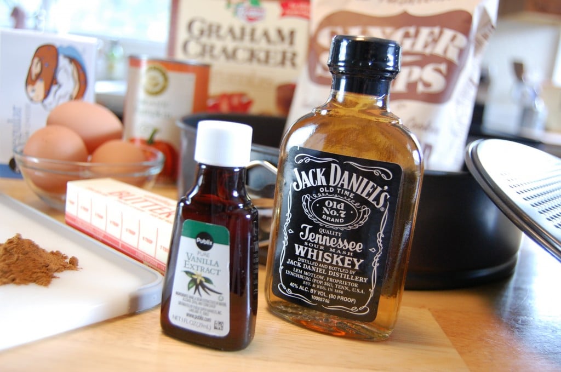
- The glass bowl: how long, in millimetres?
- close to 98 mm
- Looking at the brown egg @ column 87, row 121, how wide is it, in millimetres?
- Roughly 36 mm.
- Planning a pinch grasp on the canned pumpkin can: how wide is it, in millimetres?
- Roughly 65 mm.
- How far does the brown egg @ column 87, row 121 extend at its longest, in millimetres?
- Looks like 55 mm.
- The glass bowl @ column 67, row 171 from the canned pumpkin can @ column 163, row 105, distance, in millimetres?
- Close to 126 mm.
